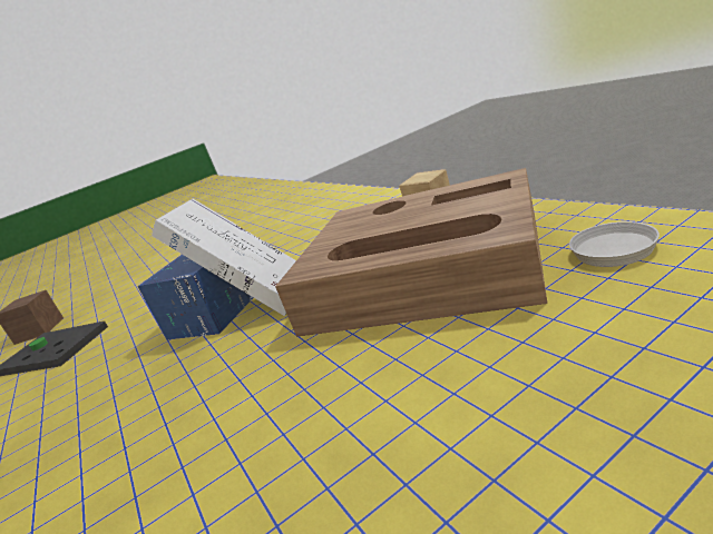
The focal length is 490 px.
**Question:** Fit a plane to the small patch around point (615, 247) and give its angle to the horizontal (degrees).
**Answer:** 0

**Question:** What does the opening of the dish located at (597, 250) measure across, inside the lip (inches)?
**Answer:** 2.2

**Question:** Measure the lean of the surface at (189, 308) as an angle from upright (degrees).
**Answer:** 0

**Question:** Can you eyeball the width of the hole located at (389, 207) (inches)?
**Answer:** 1.3

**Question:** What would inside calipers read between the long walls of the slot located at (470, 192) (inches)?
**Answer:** 1.0

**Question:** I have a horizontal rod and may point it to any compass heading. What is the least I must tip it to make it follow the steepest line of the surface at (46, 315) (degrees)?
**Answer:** 90

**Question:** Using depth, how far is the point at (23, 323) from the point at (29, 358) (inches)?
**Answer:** 4.2

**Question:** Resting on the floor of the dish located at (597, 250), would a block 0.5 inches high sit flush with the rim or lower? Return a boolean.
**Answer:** False

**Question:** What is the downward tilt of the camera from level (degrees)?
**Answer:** 22

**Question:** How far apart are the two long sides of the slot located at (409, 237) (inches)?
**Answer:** 1.6

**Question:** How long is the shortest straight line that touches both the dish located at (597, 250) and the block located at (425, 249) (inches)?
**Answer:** 0.8

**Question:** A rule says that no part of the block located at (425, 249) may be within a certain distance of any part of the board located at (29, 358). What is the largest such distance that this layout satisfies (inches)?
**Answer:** 11.0

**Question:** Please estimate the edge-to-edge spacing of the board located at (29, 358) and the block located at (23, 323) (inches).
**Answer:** 0.8

